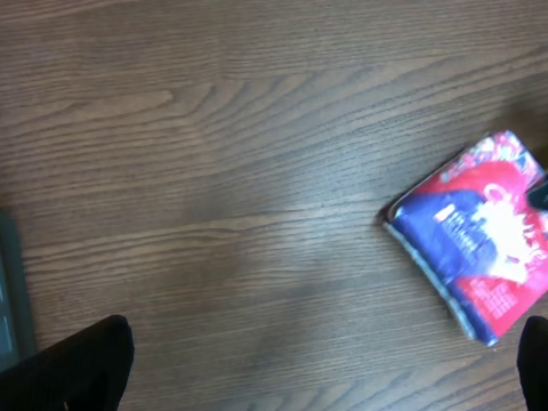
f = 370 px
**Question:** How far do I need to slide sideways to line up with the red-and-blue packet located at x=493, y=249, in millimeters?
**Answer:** Right 142 millimeters

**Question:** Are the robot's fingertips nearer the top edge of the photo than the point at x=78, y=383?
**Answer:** Yes

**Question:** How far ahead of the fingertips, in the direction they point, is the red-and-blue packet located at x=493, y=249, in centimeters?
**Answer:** 18.6 centimeters

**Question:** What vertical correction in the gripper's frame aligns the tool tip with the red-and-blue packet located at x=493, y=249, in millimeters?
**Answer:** Down 92 millimeters

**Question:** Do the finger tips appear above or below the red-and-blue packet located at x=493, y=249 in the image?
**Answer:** Below

